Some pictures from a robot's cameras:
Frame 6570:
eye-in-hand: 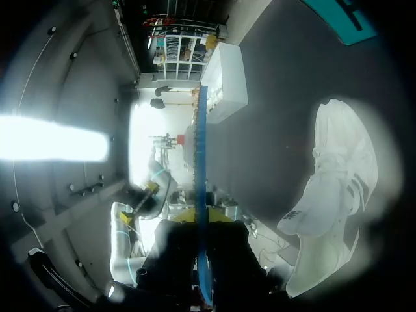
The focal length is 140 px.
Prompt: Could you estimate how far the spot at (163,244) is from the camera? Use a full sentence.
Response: The distance from the camera to the spot at (163,244) is 6 cm.

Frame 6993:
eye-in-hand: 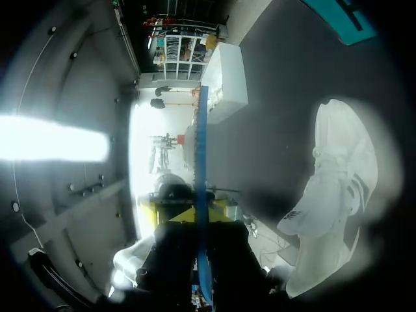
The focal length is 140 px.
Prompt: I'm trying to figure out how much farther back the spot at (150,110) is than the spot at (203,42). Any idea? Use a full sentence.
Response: Along the depth axis, the spot at (150,110) lies beyond the spot at (203,42) by 200 cm.

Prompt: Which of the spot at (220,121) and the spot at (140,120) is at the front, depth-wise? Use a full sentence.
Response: Between the spot at (220,121) and the spot at (140,120), the one more in the foreground is the spot at (220,121).

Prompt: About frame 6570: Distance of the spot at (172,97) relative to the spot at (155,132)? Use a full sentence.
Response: distance from the spot at (155,132) to the spot at (172,97) is roughly 147 cm

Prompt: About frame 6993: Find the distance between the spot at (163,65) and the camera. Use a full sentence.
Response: The distance between the lens and the spot at (163,65) is 385 cm.

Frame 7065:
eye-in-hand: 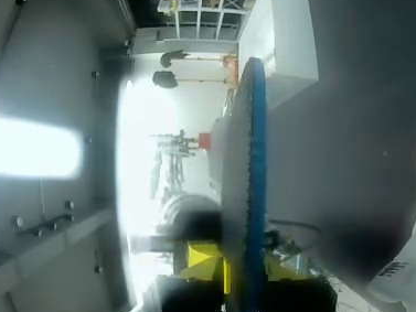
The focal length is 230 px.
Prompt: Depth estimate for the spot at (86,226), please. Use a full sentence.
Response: Measured from the camera, the spot at (86,226) is 368 cm away.

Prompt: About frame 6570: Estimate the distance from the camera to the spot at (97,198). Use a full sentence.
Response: The estimated depth of the spot at (97,198) from the camera is 262 cm.

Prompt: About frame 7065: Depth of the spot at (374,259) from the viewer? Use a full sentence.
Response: The spot at (374,259) appears at a camera distance of 25 cm.

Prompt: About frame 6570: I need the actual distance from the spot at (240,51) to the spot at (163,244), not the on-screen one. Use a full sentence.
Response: A string stretched from the spot at (240,51) to the spot at (163,244) would measure 64 cm.

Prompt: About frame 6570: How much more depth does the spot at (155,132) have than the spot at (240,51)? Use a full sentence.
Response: Along the optical axis, the spot at (155,132) is offset behind the spot at (240,51) by 406 cm.

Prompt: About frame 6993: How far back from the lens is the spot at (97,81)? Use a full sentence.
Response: The distance between the lens and the spot at (97,81) is 236 cm.

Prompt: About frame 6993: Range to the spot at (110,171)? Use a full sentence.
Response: The range from the camera to the spot at (110,171) is 370 cm.

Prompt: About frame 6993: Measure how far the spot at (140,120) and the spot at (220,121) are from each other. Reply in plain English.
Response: Straight-line distance, the spot at (140,120) to the spot at (220,121): 452 cm.

